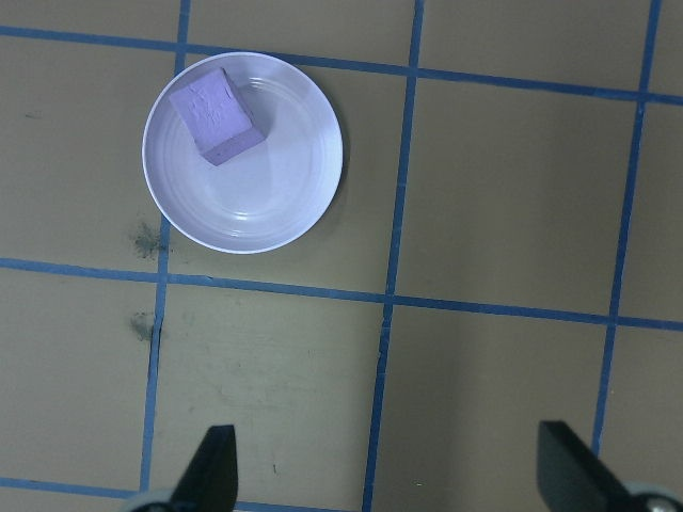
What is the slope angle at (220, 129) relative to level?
2 degrees
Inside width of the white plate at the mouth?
18.9 centimetres
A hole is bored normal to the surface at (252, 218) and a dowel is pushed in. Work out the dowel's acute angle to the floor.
80 degrees
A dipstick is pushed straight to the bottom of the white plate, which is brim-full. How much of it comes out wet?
2.1 centimetres
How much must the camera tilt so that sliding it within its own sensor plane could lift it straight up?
87 degrees
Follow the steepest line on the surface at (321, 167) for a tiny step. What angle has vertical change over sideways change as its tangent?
27 degrees
